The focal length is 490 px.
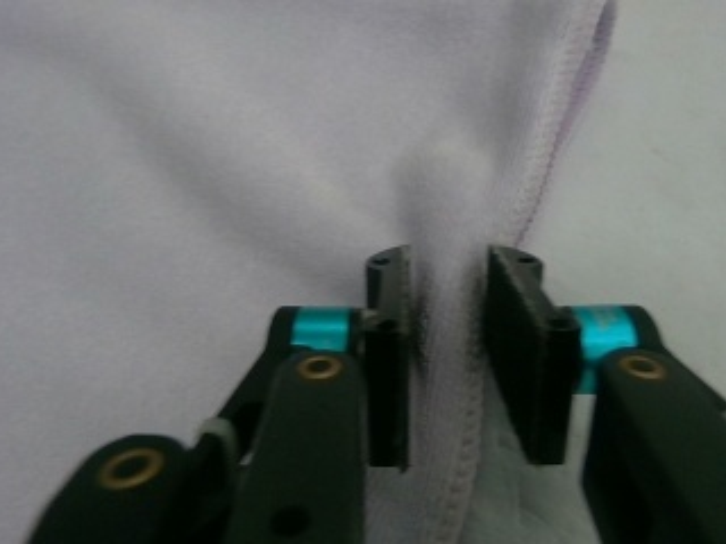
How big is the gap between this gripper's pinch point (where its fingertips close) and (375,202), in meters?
0.028

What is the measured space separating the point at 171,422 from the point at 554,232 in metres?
0.092

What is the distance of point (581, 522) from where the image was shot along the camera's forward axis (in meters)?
0.089

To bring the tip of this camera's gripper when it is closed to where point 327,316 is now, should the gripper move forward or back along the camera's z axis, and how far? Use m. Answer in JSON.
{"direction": "back", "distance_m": 0.031}

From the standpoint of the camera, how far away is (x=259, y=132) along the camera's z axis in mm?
132

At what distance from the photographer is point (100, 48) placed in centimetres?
17.0

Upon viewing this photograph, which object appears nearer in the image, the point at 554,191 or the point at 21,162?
the point at 554,191

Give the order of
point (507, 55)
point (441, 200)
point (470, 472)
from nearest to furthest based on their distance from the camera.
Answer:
point (470, 472), point (441, 200), point (507, 55)

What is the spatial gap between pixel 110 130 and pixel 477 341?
0.429 ft

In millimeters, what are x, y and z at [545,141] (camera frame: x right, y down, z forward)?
(41, -29, 108)

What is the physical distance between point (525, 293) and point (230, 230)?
82mm

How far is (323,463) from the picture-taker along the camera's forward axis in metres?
0.052

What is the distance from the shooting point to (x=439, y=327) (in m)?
0.093

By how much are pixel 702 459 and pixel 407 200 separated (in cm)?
7.5

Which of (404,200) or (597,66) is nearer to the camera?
(404,200)

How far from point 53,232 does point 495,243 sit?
0.120 metres

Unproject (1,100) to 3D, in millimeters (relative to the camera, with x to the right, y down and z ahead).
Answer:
(-119, -57, 171)

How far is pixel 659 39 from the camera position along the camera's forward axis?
0.141 m

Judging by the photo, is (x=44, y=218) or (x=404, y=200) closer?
(x=404, y=200)

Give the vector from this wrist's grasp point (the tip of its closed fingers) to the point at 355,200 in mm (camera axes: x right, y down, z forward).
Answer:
(-19, -25, 2)

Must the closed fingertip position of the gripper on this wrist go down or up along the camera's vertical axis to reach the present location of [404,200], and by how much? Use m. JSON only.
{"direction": "up", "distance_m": 0.025}

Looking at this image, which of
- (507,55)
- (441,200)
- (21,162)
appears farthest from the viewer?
(21,162)

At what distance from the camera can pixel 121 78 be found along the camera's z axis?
16.2 centimetres

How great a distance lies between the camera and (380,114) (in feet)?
0.427

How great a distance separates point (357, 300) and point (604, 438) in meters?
0.052

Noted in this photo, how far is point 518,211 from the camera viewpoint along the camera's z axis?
0.101m

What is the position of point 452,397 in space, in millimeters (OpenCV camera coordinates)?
(16, 23, 88)
